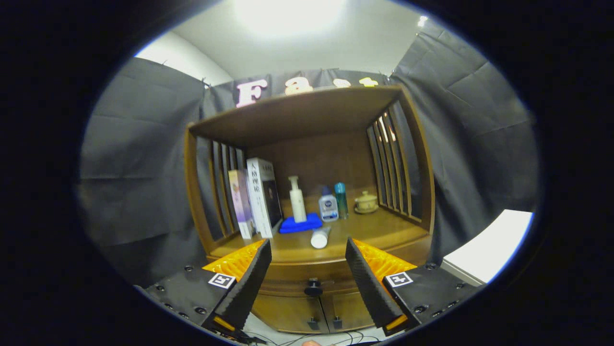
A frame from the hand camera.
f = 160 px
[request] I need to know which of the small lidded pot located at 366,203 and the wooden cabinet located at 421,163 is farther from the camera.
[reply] small lidded pot
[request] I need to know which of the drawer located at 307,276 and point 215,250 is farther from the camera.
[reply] point 215,250
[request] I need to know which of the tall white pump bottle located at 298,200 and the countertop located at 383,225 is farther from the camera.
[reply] tall white pump bottle
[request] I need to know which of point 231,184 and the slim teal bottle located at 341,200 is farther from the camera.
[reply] slim teal bottle located at 341,200
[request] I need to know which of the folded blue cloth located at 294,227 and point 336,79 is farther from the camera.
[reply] point 336,79
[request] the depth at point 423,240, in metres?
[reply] 0.252
